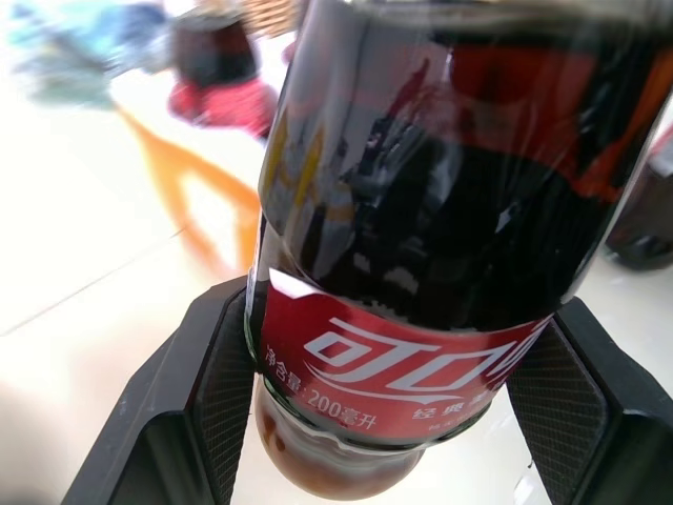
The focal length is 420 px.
please estimate depth for the spot at (x=207, y=167)
(Unit: metres) -> 0.195 m
How much more distant from the viewpoint is the spot at (x=90, y=290) than the spot at (x=198, y=389)? (Unit: metres) -> 0.202 m
Which has the larger distance to the camera, the spot at (x=237, y=122) or the spot at (x=558, y=325)? -> the spot at (x=237, y=122)
Which of the spot at (x=79, y=109) or the spot at (x=462, y=403) is the shorter distance from the camera? -> the spot at (x=462, y=403)
If I drew a straight line from the spot at (x=237, y=122) to the spot at (x=79, y=109), how long would it be? (Unit: metres) -> 0.277 m
